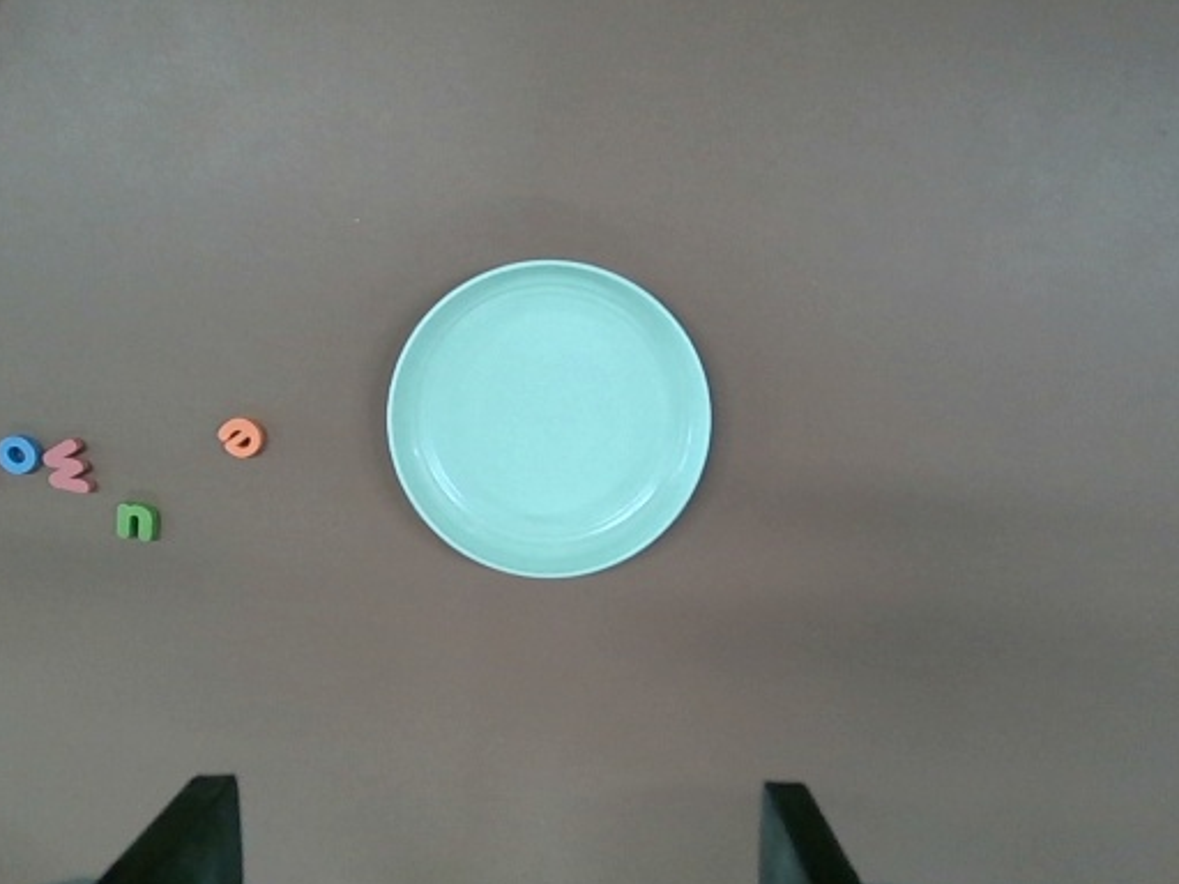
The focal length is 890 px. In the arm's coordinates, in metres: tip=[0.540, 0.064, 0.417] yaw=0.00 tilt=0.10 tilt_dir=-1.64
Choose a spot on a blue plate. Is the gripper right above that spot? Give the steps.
Blue plate: pixel (549, 399)
Going straight down, the gripper lands at: (548, 431)
Error right in the picture ≈ 0.001 m
Error up in the picture ≈ 0.021 m
Picture right, in the arm's axes = (cos(yaw), sin(yaw)) = (cos(0.00), sin(0.00)) = (1.000, 0.000)
Picture up, in the arm's axes = (-sin(yaw), cos(yaw)) = (0.000, 1.000)
Move = error right × picture right + error up × picture up = 0.001 × (1.000, 0.000) + 0.021 × (0.000, 1.000) = (0.001, 0.021) m
New position = tip + move = (0.540, 0.064) + (0.001, 0.021) = (0.541, 0.085) m
Length of the move = √(0.001² + 0.021²) = 0.021 m
Lined up (within 0.02 m)? 0.021 ≥ 0.02, so no
